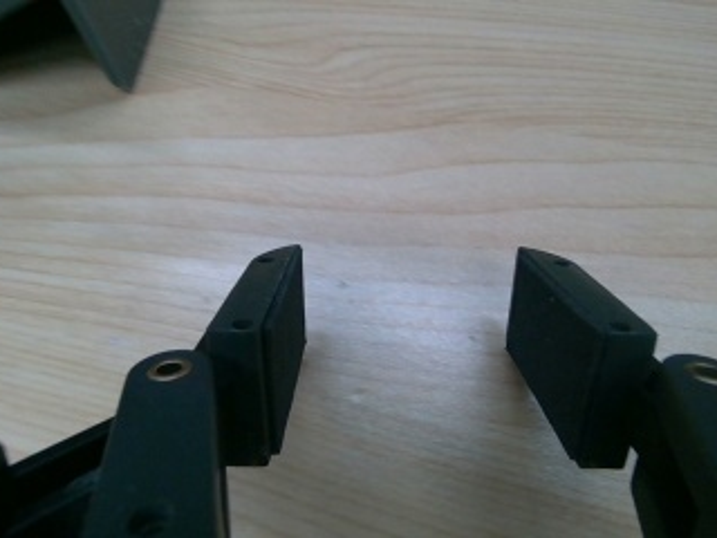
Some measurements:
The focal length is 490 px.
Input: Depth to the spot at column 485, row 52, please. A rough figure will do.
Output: 0.16 m
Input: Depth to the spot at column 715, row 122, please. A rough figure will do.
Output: 0.14 m
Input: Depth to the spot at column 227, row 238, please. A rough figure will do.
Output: 0.13 m
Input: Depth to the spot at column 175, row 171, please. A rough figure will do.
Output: 0.14 m
